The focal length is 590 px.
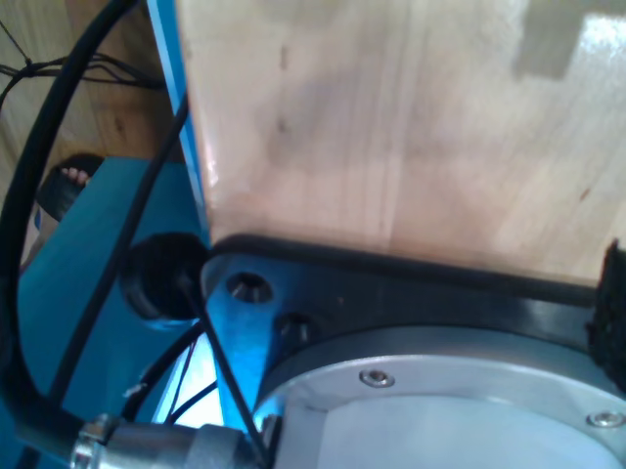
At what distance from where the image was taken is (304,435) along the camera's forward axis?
0.501 feet

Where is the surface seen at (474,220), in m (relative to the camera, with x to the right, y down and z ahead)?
(0.032, -0.003, 0.116)

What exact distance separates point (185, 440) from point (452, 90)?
10.4 centimetres

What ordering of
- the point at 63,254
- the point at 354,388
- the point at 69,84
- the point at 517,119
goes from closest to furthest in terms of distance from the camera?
the point at 517,119 → the point at 354,388 → the point at 69,84 → the point at 63,254

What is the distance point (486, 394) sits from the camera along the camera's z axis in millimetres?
133

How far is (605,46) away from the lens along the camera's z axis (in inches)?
3.48

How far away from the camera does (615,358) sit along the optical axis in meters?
0.12

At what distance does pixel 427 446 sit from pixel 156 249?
0.262 feet

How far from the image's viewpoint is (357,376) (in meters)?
0.14

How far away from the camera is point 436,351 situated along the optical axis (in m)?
0.13

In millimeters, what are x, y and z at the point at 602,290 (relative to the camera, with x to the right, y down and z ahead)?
(61, 11, 125)

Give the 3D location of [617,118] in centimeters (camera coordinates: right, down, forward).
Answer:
(4.9, -1.9, 9.6)

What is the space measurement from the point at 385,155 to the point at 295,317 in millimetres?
49

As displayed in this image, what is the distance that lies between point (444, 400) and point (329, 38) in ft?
0.29

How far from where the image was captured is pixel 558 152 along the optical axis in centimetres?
10.2

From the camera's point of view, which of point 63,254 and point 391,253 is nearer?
point 391,253

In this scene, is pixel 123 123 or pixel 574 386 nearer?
pixel 574 386

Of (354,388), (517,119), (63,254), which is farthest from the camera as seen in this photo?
(63,254)

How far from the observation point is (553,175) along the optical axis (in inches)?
4.14

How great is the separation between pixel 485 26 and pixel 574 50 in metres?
0.01

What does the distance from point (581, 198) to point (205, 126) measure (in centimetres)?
7.0

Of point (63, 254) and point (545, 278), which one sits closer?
point (545, 278)

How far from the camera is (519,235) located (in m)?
0.12
